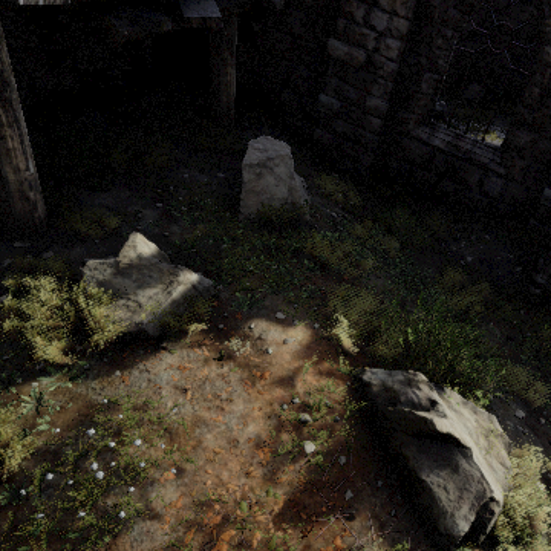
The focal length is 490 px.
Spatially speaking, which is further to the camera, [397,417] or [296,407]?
[296,407]

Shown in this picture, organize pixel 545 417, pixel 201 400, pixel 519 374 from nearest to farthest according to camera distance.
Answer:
pixel 201 400 < pixel 545 417 < pixel 519 374

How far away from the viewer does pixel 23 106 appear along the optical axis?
8.74 meters

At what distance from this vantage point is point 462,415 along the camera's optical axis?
4488 mm

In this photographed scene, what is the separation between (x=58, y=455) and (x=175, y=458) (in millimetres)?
899

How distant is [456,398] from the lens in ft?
15.2

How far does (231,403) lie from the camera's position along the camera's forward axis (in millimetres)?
4592

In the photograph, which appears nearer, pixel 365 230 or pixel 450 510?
pixel 450 510

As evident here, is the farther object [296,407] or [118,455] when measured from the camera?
[296,407]

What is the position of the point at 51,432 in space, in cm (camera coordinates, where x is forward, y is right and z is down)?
(435, -184, 134)

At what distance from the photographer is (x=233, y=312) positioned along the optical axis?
18.2ft

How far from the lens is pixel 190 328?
5.19 metres

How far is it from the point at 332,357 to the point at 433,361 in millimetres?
1084

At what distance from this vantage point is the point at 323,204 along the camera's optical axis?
27.1ft

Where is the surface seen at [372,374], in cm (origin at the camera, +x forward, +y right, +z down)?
(483, 100, 102)

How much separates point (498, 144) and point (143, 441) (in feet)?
43.8

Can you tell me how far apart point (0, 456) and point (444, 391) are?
3.87 metres

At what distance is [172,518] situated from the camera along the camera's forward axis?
12.4 feet

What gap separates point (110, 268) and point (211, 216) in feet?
6.15

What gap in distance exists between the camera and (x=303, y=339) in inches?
210

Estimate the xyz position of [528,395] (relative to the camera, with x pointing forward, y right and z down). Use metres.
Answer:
(5.85, 3.32, 1.58)

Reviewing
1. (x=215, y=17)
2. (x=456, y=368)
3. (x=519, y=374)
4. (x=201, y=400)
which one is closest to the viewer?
(x=201, y=400)

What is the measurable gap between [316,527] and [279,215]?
4.57 meters
